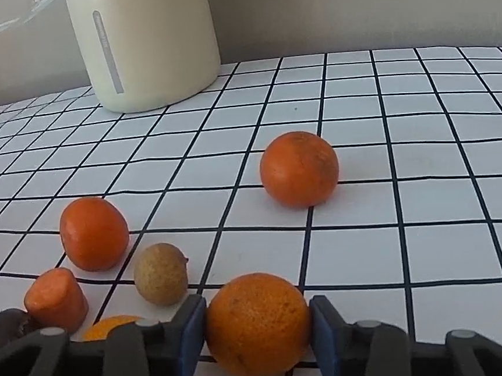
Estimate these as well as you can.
Name the side of the small tan fruit at (161, 275) where the rough-skinned orange mandarin at (258, 325) isn't, right or left. Answer: left
Making a collage where they overlap and the real depth order is kept, which of the small tan fruit at (161, 275) or the rough-skinned orange mandarin at (258, 325) goes in front? Answer: the rough-skinned orange mandarin
Which wording, farther from or closer to, turns 'the small tan fruit at (161, 275) is ___ the lens than the rough-skinned orange mandarin at (258, 325)' into an incorrect statement? Answer: closer to
Seen from the camera, does reaching the rough-skinned orange mandarin at (258, 325) from its left put the hand between the small tan fruit at (161, 275) and the rough-skinned orange mandarin at (258, 325)? Answer: yes
